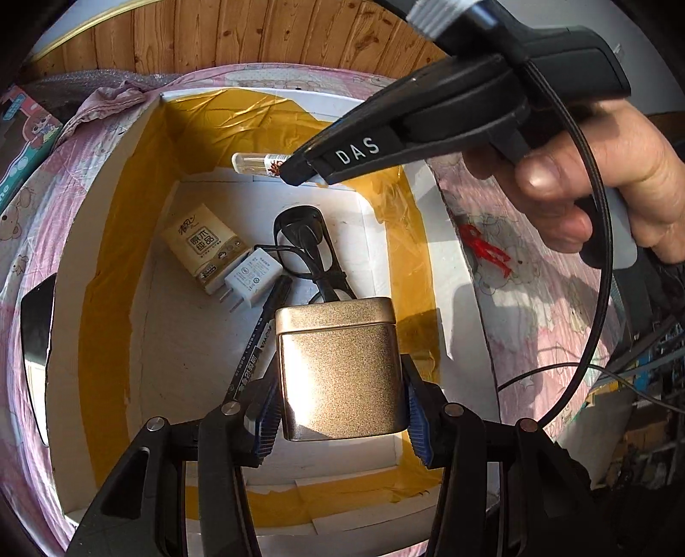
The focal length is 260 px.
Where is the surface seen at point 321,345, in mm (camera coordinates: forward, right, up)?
(92, -7, -20)

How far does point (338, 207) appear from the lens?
0.940ft

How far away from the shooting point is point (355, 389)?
0.287 feet

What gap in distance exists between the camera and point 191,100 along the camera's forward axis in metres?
0.155

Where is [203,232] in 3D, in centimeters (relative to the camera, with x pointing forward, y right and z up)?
(20.4, -12.2, 5.1)

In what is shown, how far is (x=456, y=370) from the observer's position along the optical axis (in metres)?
0.137

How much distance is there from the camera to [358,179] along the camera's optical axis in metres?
0.278

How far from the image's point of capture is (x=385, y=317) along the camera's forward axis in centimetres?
9.5

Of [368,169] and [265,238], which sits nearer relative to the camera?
[368,169]

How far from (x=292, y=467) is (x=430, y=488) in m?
0.109

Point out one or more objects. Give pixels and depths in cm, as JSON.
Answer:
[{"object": "gold tin", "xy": [338, 369], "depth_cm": 9.0}]

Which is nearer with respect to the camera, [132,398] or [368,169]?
[368,169]

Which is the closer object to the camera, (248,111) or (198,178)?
(248,111)

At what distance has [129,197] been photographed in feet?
0.468

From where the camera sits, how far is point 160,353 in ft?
0.581

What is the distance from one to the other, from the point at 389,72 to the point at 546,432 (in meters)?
0.787

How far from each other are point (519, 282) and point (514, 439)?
1.146 ft
